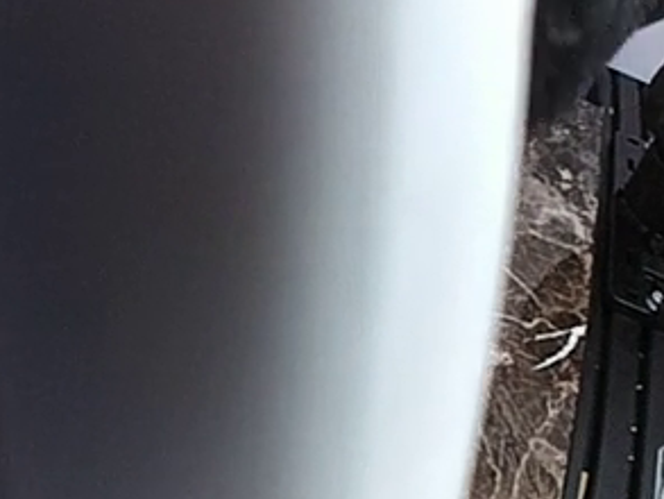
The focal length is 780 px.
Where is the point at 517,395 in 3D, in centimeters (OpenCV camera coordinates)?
(10.8, 8.2, 43.5)

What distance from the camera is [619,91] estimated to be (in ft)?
2.275

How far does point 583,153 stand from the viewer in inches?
24.00

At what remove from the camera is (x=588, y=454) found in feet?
1.378

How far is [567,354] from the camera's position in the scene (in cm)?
46.2

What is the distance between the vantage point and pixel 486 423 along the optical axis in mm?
417

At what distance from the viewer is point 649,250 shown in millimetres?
530

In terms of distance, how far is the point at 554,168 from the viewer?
585mm

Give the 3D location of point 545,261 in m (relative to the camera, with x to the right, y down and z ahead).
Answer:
(0.144, 0.008, 0.513)

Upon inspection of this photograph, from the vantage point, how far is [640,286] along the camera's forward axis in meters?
0.507

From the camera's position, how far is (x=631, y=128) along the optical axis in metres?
0.648

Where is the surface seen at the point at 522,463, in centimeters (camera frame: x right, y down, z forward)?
(10.6, 11.4, 40.5)
